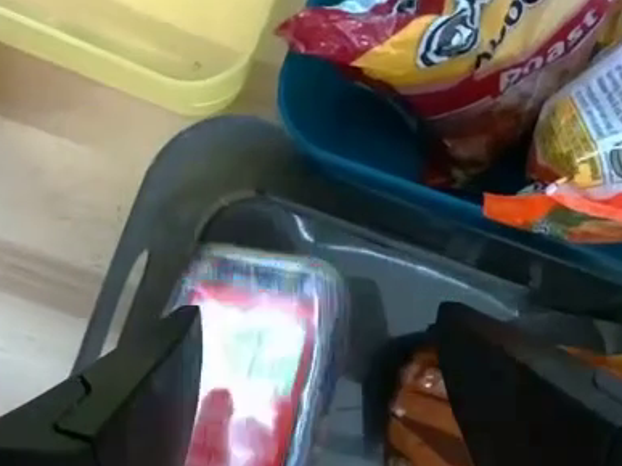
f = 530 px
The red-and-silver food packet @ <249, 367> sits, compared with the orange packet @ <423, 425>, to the left in the photo.
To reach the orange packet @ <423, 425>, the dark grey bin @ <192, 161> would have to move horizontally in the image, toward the right.
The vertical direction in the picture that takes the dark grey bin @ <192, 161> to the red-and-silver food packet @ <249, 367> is down.
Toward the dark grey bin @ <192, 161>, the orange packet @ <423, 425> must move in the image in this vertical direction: up.
